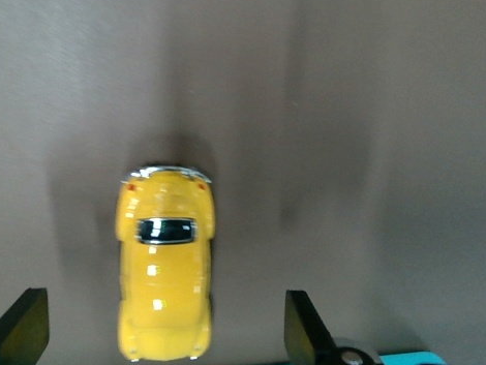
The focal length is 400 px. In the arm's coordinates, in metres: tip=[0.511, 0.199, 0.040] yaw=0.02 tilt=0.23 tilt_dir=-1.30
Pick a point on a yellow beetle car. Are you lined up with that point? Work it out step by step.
Yellow beetle car: at (165, 216)
Spot straight below the gripper: (168, 279)
Error right in the image ≈ 0.001 m
Error up in the image ≈ 0.028 m
Image right, in the arm's axes = (cos(yaw), sin(yaw)) = (cos(0.02), sin(0.02)) = (1.000, 0.020)
Image up, in the arm's axes = (-sin(yaw), cos(yaw)) = (-0.020, 1.000)
Move = error right · image right + error up · image up = 0.001 · (1.000, 0.020) + 0.028 · (-0.020, 1.000) = (0.000, 0.028) m
Goal = tip + move = (0.511, 0.199) + (0.000, 0.028) = (0.511, 0.227) m
Length of the move = √(0.000² + 0.028²) = 0.028 m
Lined up (within 0.02 m)? 0.028 ≥ 0.02, so no
